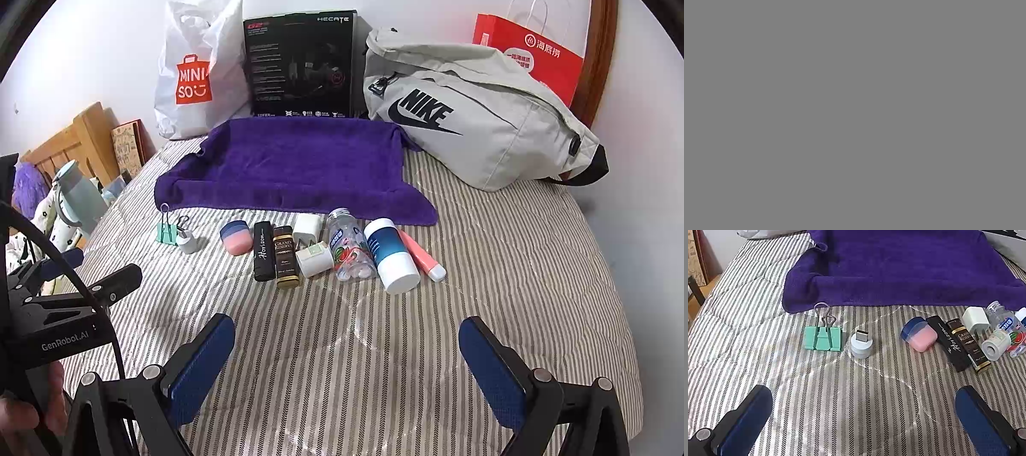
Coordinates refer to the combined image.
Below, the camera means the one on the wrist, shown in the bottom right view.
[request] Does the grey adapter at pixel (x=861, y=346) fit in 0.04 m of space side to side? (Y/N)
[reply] Y
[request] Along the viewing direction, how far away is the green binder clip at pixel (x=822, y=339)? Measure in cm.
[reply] Close to 24.3 cm.
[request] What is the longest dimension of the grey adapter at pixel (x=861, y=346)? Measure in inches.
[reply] around 1.3 in
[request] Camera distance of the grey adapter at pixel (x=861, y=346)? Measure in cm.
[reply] Its depth is about 22.6 cm.
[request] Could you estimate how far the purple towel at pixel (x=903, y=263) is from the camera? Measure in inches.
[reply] Roughly 13.9 in from the viewpoint.
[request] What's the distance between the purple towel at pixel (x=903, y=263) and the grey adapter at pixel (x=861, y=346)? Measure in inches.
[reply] I'd say 7.5 in.
